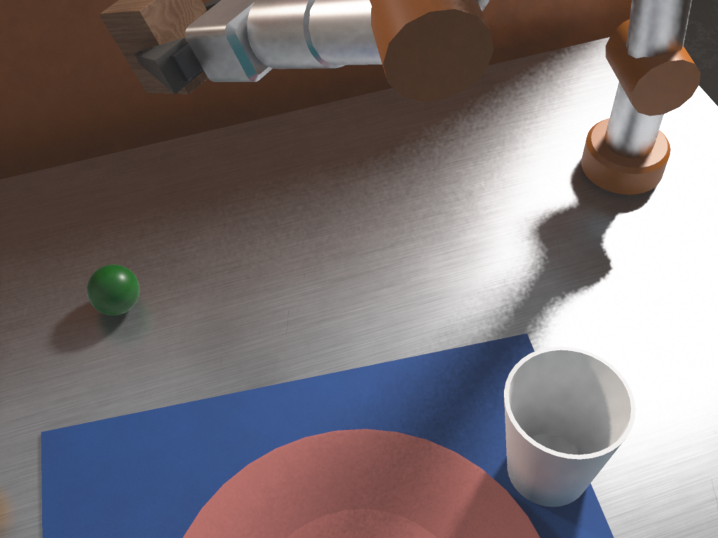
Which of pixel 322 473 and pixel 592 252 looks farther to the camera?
pixel 592 252

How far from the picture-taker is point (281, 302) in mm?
782

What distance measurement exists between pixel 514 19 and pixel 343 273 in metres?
0.385

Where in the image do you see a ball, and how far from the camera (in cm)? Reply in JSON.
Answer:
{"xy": [113, 290], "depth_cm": 74.6}

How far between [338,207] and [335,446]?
260 mm

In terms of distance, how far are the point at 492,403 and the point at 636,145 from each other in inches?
11.15

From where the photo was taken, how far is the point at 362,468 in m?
0.667

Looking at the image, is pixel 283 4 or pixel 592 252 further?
pixel 592 252

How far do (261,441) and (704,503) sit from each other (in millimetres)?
328

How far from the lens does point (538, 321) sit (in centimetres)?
76.6

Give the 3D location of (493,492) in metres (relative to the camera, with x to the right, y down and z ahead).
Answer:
(0.095, 0.158, 0.646)

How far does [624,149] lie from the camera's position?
83.2 cm

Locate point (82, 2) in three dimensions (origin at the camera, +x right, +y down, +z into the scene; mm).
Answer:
(-247, -238, 817)

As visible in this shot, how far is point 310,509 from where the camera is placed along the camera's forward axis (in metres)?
0.654

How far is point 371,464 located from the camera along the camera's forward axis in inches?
26.28

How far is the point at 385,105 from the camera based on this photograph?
0.941 metres

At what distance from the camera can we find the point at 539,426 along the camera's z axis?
68.5 centimetres

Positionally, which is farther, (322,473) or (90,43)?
(90,43)
